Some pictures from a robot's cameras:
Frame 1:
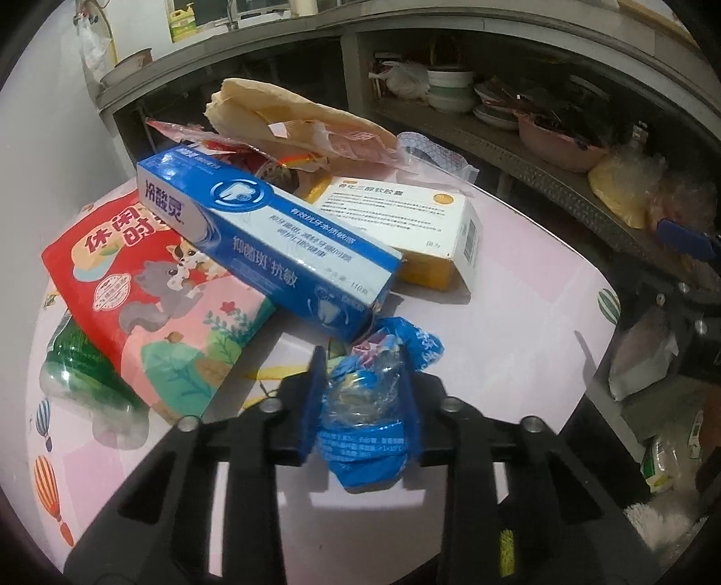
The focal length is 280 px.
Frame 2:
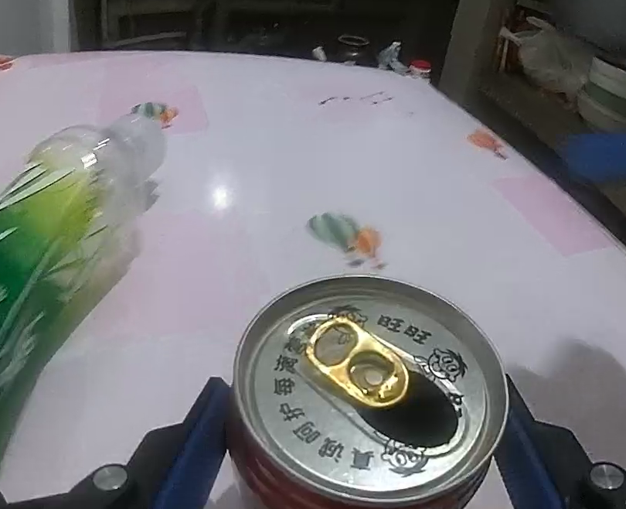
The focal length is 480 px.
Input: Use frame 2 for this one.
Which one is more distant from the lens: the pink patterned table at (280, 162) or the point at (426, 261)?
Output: The pink patterned table at (280, 162)
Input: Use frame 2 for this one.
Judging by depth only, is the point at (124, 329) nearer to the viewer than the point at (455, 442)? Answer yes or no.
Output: No
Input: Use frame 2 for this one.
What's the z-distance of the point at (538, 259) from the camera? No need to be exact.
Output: Around 29 cm
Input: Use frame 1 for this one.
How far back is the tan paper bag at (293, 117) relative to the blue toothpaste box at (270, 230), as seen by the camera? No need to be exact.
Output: Around 3 cm
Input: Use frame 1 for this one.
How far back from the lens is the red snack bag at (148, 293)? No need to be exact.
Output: Around 12 cm
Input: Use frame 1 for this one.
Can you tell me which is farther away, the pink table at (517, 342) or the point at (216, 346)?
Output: The pink table at (517, 342)
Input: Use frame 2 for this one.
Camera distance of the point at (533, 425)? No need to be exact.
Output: Around 9 cm
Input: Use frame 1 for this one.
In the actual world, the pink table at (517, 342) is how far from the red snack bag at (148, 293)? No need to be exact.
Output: Around 21 cm
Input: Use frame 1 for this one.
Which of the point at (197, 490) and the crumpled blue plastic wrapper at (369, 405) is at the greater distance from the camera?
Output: The crumpled blue plastic wrapper at (369, 405)
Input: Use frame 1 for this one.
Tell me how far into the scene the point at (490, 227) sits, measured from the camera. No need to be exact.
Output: Around 20 cm
